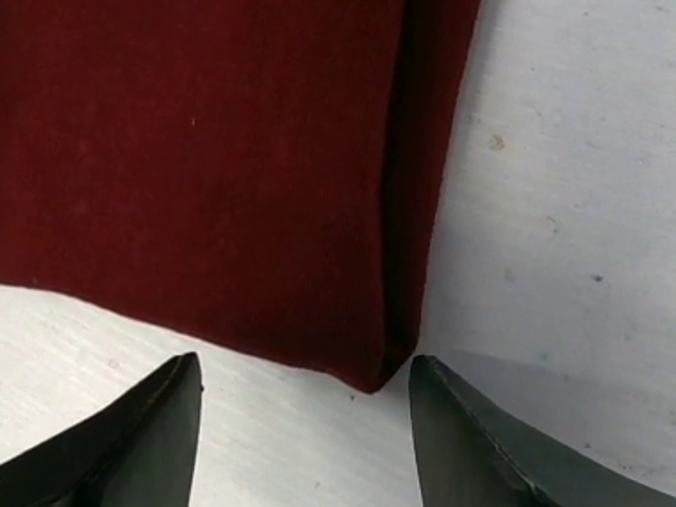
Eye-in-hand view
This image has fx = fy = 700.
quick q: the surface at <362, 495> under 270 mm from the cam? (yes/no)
Yes
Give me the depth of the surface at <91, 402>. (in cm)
20.3 cm
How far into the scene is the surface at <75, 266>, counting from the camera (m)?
0.183 m
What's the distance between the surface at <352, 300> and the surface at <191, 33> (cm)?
6.6 cm
